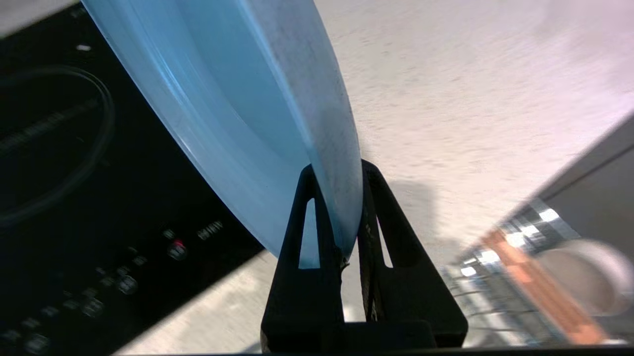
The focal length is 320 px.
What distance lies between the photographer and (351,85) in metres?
0.34

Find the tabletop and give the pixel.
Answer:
(445, 99)

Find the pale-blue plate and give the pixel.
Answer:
[237,99]

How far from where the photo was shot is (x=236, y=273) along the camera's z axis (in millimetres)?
268

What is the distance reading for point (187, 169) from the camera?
0.31m
